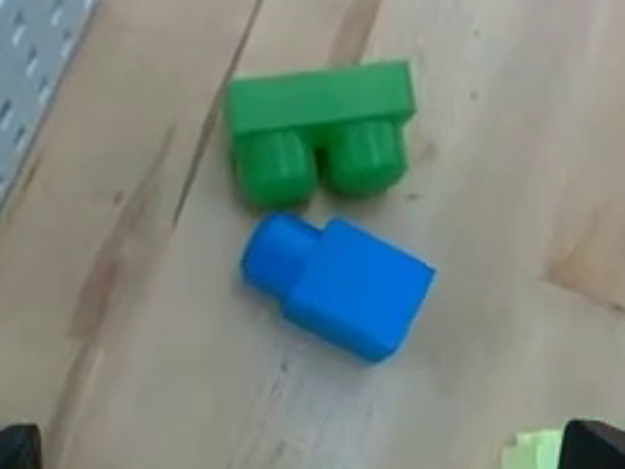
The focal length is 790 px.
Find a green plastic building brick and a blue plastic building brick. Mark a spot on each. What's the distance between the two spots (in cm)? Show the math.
Green plastic building brick: at (314, 122), depth ≈ 26.2 cm
Blue plastic building brick: at (346, 283), depth ≈ 25.1 cm
Offset across the image ≈ 5.5 cm
Depth offset = 26.2 − 25.1 = 1.1 cm
Distance = √(offset across the image² + depth offset²) = √(5.5² + 1.1²) = 5.6 cm
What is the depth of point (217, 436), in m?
0.272
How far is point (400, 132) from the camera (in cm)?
27.1
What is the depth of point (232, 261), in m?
0.284
